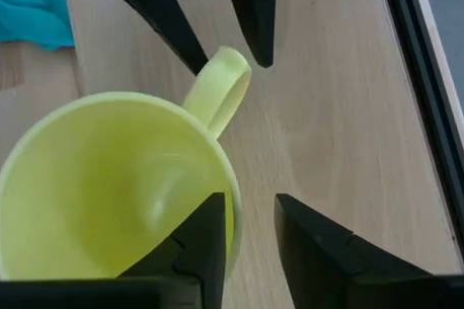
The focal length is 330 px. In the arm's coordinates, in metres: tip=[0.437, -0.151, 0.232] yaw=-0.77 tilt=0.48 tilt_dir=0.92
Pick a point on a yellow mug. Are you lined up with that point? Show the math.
Yellow mug: pixel (113, 167)
Where the gripper would land: (253, 199)
Error right in the image ≈ -0.063 m
Error up in the image ≈ 0.016 m
Image right, in the arm's axes = (cos(yaw), sin(yaw)) = (cos(-0.77), sin(-0.77)) = (0.718, -0.696)
Image up, in the arm's axes = (-sin(yaw), cos(yaw)) = (0.696, 0.718)
Move = error right × image right + error up × image up = -0.063 × (0.718, -0.696) + 0.016 × (0.696, 0.718) = (-0.034, 0.055) m
Target = tip + move = (0.437, -0.151) + (-0.034, 0.055) = (0.403, -0.096) m
Distance to move = √((-0.034)² + 0.055²) = 0.065 m
Lined up (within 0.02 m)? 0.065 ≥ 0.02, so no
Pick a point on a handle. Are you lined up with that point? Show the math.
Handle: pixel (215, 95)
Where the gripper would land: (253, 199)
Error right in the image ≈ -0.016 m
Error up in the image ≈ 0.041 m
Image right, in the arm's axes = (cos(yaw), sin(yaw)) = (cos(-0.77), sin(-0.77)) = (0.718, -0.696)
Image up, in the arm's axes = (-sin(yaw), cos(yaw)) = (0.696, 0.718)
Move = error right × image right + error up × image up = -0.016 × (0.718, -0.696) + 0.041 × (0.696, 0.718) = (0.017, 0.041) m
Target = tip + move = (0.437, -0.151) + (0.017, 0.041) = (0.454, -0.110) m
Distance to move = √(0.017² + 0.041²) = 0.044 m
Lined up (within 0.02 m)? 0.044 ≥ 0.02, so no
